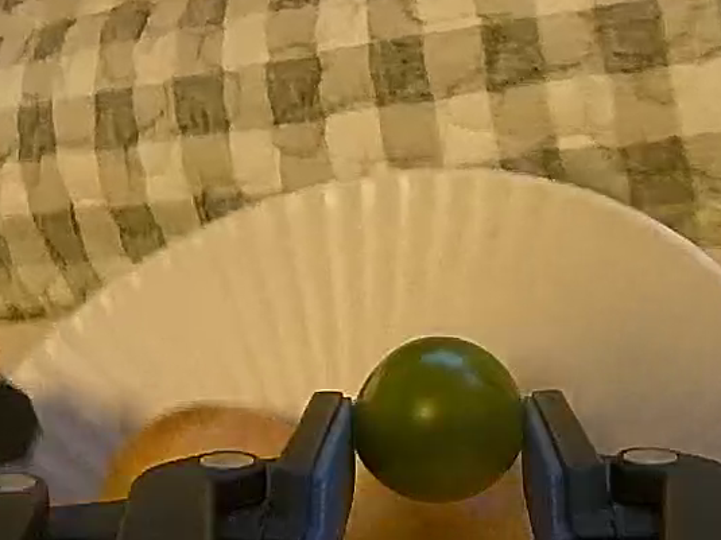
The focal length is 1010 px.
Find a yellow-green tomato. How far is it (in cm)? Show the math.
Pixel: (440, 426)
Edge pixels: (437, 338), (437, 501)
Apparent size = 501 - 338 = 163 px
True size ≈ 2.4 cm
Depth = focal length * true size / apparent size = 1010 * 2.4 / 163 = 14.9 cm
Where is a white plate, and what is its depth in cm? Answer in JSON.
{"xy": [282, 299], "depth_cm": 24.0}
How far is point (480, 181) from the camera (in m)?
0.230
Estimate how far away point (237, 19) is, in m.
0.288
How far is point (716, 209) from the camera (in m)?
0.245
